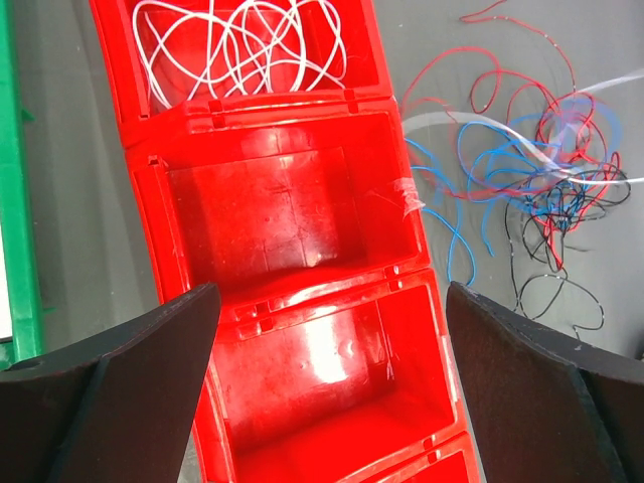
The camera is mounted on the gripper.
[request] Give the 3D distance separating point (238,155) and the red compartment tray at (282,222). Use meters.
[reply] 0.063 meters
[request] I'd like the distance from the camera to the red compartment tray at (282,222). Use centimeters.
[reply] 31.8 centimeters
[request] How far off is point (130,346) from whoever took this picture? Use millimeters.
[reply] 86 millimeters
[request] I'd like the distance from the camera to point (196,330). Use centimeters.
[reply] 12.7 centimeters
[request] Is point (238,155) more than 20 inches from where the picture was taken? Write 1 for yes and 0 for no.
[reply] 0
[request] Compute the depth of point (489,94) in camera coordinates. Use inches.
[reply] 16.1 inches
